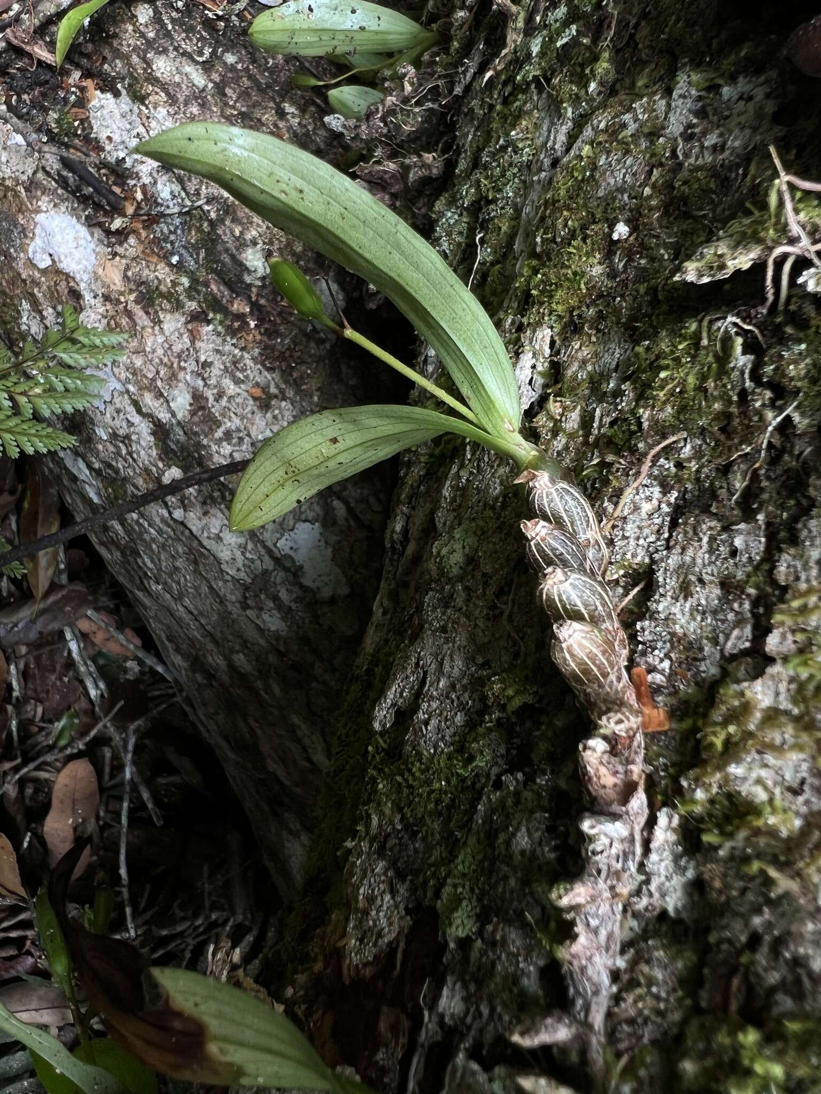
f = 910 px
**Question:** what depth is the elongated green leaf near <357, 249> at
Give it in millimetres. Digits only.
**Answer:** 187

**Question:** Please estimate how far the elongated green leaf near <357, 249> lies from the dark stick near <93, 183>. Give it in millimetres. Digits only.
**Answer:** 119

